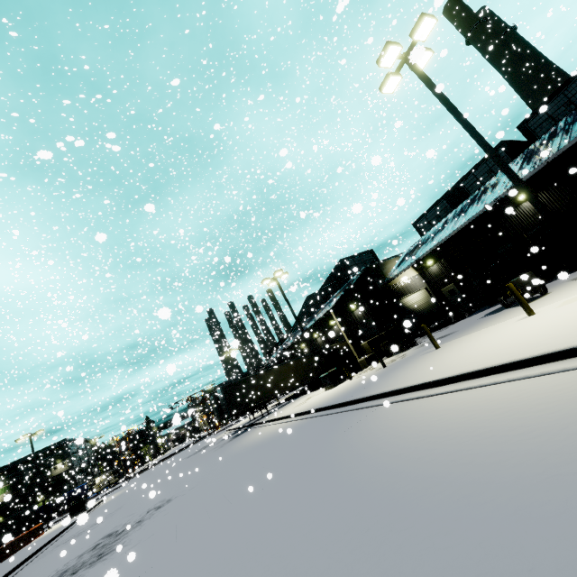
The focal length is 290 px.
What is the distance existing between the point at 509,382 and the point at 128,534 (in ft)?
42.6

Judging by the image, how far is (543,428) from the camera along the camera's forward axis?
3.68 meters

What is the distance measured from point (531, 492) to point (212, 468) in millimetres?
15600

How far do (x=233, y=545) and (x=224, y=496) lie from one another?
3920 mm

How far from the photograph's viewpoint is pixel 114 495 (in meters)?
33.5

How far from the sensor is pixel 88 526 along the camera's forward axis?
1834 cm

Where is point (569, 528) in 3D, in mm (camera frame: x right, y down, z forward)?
(2209, 1890, 2270)

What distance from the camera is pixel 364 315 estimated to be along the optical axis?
3020cm

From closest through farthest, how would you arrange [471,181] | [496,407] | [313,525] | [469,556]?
[469,556]
[313,525]
[496,407]
[471,181]

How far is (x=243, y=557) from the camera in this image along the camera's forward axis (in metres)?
4.47

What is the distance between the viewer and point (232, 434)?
3169 cm

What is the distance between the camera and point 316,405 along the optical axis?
15555 mm

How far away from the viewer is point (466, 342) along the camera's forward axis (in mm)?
10781

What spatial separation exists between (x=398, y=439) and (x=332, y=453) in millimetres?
1996

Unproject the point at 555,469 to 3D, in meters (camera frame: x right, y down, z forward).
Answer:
(2.71, 1.83, 2.93)

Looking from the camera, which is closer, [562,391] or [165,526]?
[562,391]

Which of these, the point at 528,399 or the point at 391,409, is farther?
the point at 391,409

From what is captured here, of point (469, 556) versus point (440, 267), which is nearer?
point (469, 556)

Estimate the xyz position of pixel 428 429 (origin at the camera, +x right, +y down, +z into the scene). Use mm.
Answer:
(2690, 2707, 5535)

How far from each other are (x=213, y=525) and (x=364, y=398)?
20.5 feet

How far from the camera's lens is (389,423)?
7113 mm

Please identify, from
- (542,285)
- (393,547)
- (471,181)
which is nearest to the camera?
(393,547)

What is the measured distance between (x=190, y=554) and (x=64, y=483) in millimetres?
89680
